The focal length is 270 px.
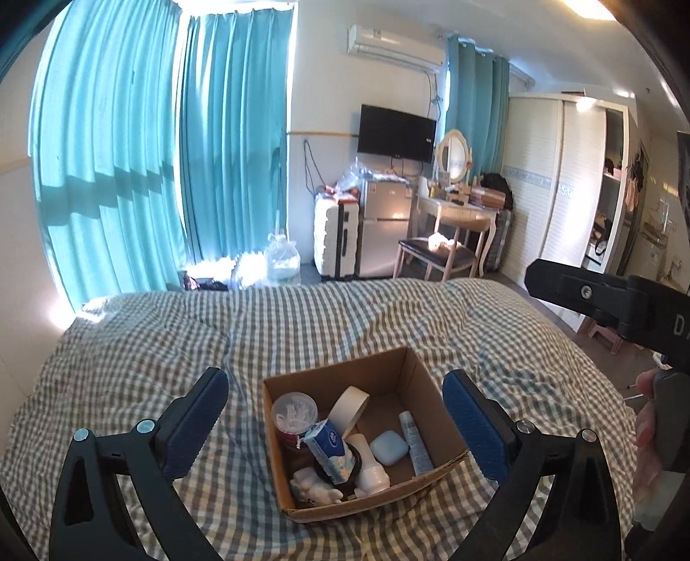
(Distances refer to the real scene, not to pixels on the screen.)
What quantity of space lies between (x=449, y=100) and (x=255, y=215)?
2.130m

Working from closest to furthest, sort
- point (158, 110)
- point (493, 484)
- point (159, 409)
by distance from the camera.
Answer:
point (493, 484) < point (159, 409) < point (158, 110)

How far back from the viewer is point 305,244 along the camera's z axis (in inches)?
92.53

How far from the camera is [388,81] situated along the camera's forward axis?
5.602ft

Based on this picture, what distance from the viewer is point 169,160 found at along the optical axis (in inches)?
60.84

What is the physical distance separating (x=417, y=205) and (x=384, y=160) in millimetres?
511

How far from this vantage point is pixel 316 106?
5.723 ft

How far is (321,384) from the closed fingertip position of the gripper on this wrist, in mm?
255

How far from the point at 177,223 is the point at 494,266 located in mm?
3045

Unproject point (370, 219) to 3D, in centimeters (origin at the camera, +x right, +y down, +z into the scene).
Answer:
(27.0, -58.0, 194.7)

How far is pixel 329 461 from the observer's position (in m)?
0.261

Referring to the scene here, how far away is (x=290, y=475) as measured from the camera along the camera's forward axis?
1.006 ft

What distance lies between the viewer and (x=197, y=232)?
2077 mm

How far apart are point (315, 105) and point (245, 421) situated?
7.258 feet

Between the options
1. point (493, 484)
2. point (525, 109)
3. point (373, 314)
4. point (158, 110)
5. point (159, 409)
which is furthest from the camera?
point (525, 109)

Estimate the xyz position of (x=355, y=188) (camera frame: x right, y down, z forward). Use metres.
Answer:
(0.156, -0.832, 1.945)

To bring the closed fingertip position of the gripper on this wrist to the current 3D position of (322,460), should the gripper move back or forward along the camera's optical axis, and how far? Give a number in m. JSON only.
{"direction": "forward", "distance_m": 0.133}

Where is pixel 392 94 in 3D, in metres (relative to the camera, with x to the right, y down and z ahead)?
(0.495, -1.745, 1.773)

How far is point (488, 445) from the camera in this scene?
0.066m

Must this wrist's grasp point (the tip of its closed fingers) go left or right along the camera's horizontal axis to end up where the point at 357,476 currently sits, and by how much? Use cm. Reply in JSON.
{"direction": "right", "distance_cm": 2.9}

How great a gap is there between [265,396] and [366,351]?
249 millimetres

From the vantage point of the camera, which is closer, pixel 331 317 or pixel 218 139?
pixel 331 317

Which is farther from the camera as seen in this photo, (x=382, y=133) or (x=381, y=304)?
(x=382, y=133)

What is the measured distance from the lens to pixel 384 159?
205.8 centimetres

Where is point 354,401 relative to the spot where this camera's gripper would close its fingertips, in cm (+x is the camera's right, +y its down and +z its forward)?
(2.7, 10.7, 20.6)

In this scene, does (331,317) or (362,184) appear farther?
(362,184)

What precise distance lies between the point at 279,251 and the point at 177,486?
1578 mm
